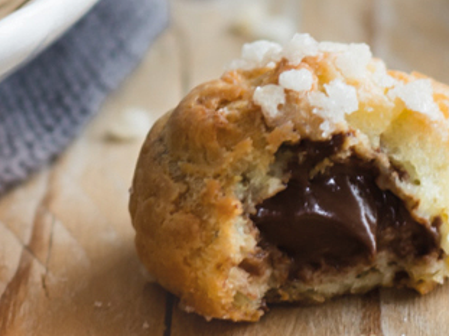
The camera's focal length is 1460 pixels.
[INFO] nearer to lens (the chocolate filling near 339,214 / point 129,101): The chocolate filling near 339,214
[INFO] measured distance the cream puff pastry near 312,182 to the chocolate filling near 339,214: 0.2 inches
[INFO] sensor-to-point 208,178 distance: 6.7 inches
